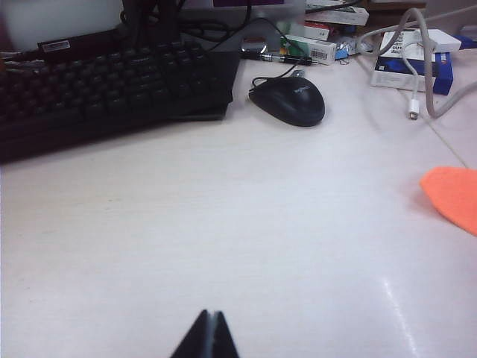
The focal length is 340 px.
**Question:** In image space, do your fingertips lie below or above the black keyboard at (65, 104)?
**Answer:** Below.

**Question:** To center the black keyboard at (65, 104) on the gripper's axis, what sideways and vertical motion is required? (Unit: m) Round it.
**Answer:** Left: 0.19 metres, down: 0.03 metres.

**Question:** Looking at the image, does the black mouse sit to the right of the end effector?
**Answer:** Yes.

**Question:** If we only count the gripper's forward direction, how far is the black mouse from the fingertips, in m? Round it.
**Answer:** 0.32 metres.

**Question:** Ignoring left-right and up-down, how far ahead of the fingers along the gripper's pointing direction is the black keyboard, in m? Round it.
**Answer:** 0.30 metres.

